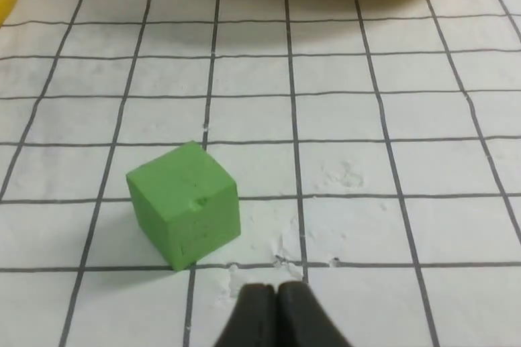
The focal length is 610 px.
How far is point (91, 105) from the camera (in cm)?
34.8
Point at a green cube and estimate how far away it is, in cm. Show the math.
Position in the image: (180, 185)
Edges: (159, 157), (214, 249)
Apparent size = sqrt((214 - 159)**2 + (249 - 157)**2) = 107 px
Real size ~ 4.7 cm
Distance from the camera = focal length * real size / apparent size = 610 * 4.7 / 107 = 26.8 cm
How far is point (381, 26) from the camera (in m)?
0.397
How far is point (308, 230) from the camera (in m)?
0.275
